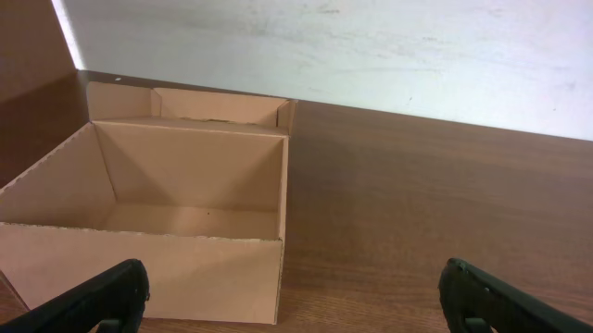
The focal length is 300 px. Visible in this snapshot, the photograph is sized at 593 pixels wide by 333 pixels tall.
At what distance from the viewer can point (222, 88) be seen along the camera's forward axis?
0.63 meters

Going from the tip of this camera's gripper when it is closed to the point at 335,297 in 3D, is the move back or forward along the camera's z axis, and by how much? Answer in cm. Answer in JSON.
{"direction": "forward", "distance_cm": 17.1}

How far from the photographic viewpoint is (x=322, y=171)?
0.42 m

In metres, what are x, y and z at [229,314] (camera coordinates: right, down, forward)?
(-0.052, 0.112, 0.227)

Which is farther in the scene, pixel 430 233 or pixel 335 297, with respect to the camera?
pixel 430 233

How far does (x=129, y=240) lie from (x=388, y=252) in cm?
24.1

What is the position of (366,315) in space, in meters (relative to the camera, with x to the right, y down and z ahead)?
(0.058, 0.126, 0.254)

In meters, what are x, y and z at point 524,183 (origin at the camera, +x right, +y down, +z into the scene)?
(0.335, 0.024, 0.439)

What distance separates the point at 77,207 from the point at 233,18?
427 mm

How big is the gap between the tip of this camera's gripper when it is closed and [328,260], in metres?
0.21

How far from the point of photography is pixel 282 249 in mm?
186

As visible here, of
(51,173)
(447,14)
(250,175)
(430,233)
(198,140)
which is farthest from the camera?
(447,14)

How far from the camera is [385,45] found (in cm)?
54.0

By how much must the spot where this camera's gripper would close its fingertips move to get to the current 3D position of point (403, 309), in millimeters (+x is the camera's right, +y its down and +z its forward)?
(94, 91, 167)

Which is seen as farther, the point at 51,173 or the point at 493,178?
the point at 493,178

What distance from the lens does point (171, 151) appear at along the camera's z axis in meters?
0.30

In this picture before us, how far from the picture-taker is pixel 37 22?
556mm

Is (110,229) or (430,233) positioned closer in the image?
(110,229)

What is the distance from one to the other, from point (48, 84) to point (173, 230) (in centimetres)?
50.5

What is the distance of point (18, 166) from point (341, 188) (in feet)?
1.34

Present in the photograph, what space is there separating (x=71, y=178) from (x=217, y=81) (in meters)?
0.41

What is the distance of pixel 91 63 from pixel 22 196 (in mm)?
557

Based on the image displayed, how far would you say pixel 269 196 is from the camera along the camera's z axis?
0.33m

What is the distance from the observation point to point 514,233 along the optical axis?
0.35 m

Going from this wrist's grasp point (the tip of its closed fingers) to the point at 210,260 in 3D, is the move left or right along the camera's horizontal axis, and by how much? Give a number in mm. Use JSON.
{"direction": "left", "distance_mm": 54}

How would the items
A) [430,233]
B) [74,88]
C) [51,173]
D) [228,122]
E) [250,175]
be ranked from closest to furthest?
1. [51,173]
2. [250,175]
3. [430,233]
4. [228,122]
5. [74,88]

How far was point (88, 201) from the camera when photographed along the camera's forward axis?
0.28 metres
